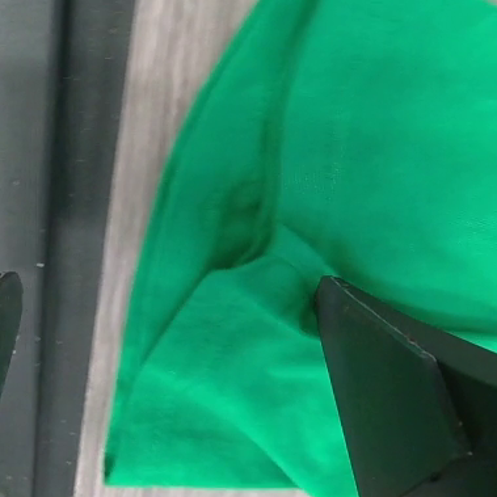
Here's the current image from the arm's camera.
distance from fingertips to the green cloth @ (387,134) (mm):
76
